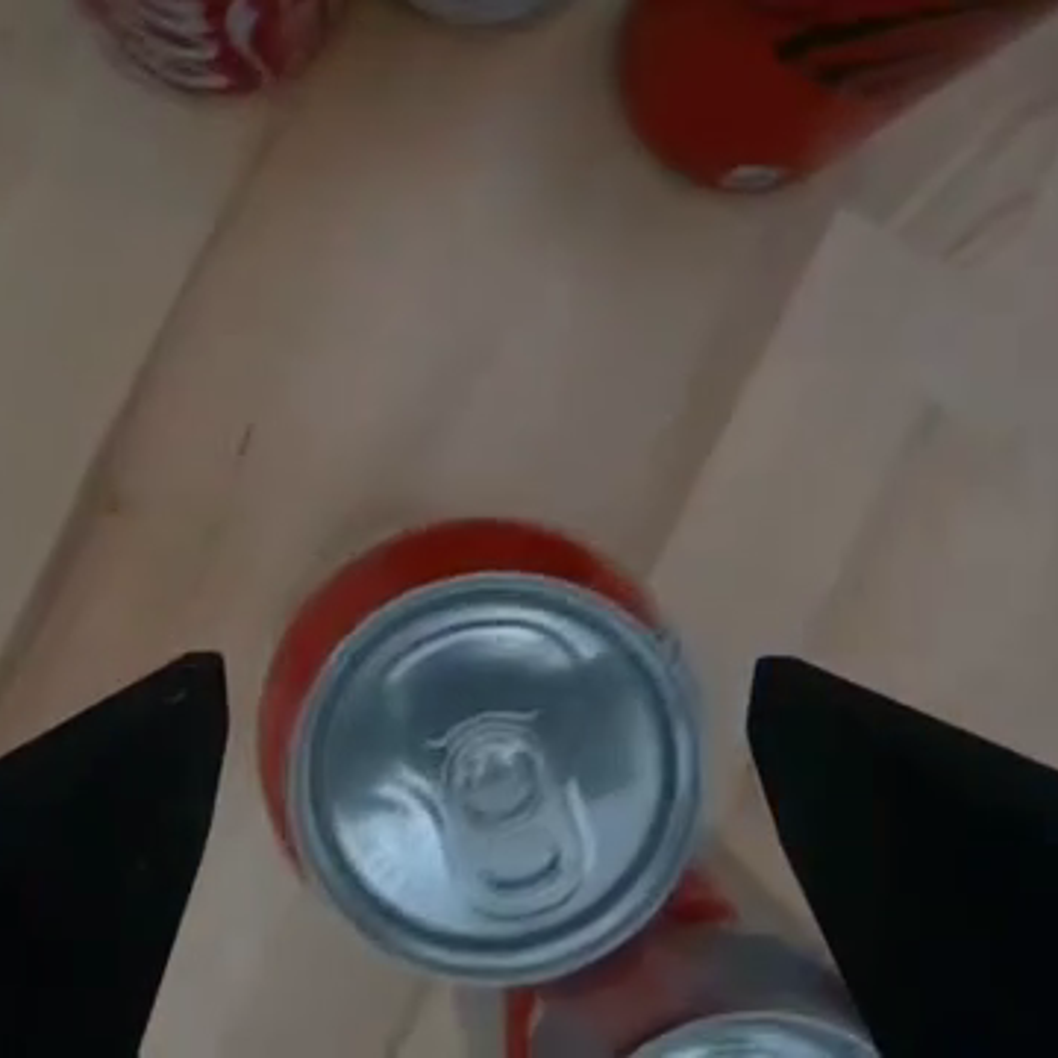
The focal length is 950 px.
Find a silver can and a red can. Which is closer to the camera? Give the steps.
Silver can: pixel (498, 774), depth ≈ 12.6 cm
Red can: pixel (765, 77), depth ≈ 18.6 cm
Depths: 12.6 < 18.6
Closer to the camera: silver can
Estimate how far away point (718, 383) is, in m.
0.249
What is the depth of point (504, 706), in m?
0.126
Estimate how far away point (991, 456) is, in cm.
25.6
